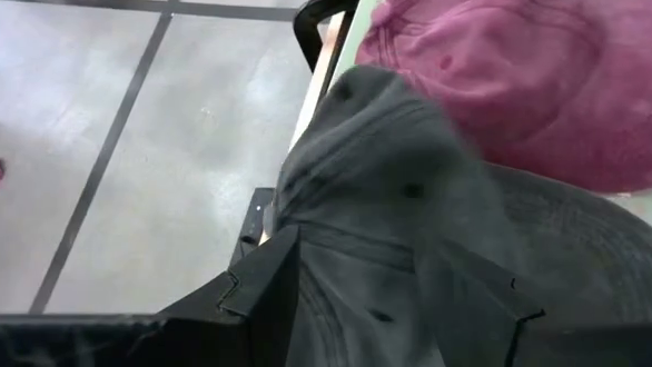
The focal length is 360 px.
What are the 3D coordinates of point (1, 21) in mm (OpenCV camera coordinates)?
(-1934, -965, 2156)

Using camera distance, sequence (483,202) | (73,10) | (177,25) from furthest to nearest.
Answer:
(73,10)
(177,25)
(483,202)

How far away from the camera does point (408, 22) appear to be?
212mm

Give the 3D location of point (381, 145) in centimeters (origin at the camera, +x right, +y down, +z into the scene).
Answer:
(2.3, -1.6, 15.1)

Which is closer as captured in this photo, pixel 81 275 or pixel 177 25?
pixel 81 275

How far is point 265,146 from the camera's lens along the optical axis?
1.438 metres

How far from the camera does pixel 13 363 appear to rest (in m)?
0.035

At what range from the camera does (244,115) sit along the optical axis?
151.0cm

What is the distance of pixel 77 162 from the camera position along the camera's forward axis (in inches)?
66.28

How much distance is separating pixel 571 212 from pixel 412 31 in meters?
0.130

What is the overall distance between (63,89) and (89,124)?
12.27 inches

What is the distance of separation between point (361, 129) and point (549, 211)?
0.109 metres

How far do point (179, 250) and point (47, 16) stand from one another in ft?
5.671

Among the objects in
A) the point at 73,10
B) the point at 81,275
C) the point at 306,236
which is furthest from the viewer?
the point at 73,10

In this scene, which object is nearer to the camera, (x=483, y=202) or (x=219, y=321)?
(x=219, y=321)

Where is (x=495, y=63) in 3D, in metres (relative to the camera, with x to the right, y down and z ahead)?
(0.086, -0.060, 0.181)

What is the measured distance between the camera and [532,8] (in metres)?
0.180

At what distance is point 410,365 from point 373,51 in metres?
0.169

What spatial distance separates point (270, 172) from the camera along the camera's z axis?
139.7cm

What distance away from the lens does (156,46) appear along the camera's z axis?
176.9 cm

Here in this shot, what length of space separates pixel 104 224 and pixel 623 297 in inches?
69.31

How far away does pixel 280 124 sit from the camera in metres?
1.452

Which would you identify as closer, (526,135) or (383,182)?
(383,182)
